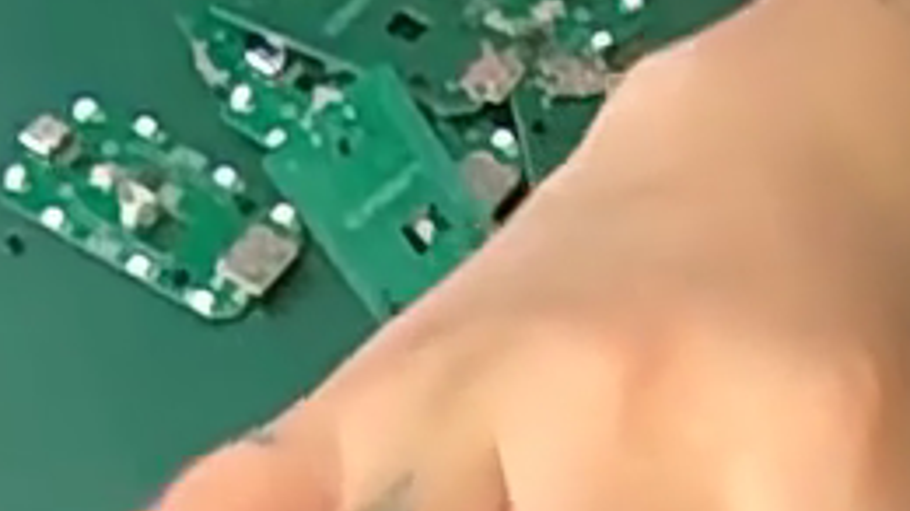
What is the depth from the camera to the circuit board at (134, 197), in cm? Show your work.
Opposite edges: (20, 130), (285, 281)
Actual span across the view ~ 6.1 cm
Span in pixels = sqrt((285 - 20)**2 + (281 - 130)**2) = 305 px
Focal length ~ 2040 px
Distance = focal length * actual span / span in pixels = 2040 * 6.1 / 305 = 40.8 cm
